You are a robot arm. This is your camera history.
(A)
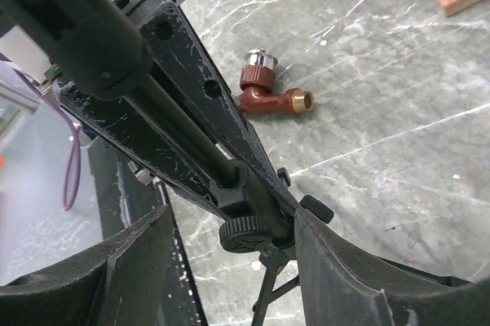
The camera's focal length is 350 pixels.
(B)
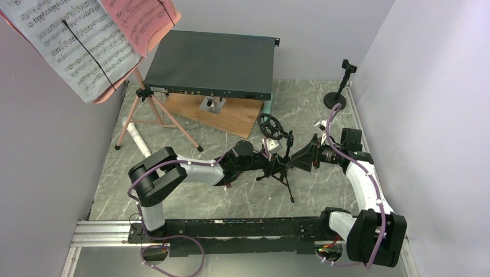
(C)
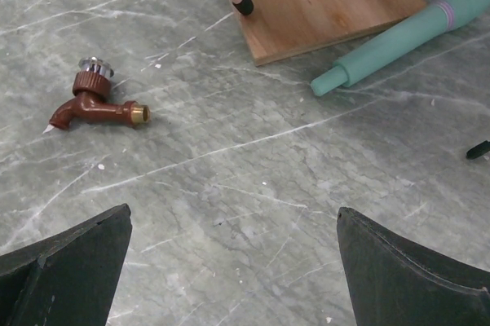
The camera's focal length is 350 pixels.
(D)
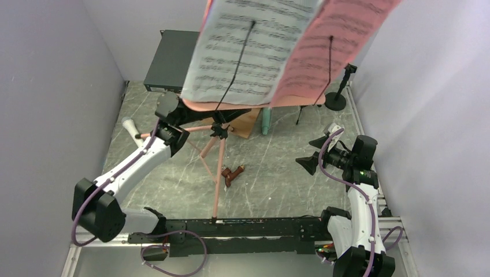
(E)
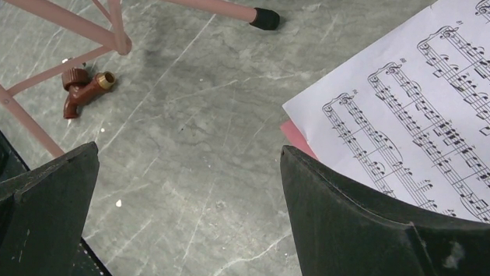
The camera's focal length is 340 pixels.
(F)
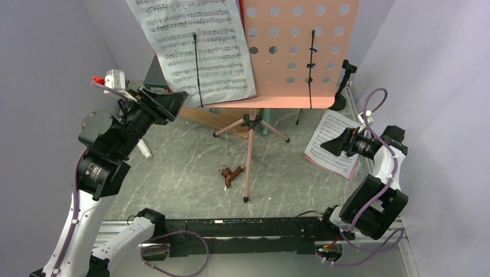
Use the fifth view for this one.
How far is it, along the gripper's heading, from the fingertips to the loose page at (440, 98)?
7.9 centimetres in the pointing direction.
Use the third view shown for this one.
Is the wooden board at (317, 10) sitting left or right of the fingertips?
Right, no doubt.
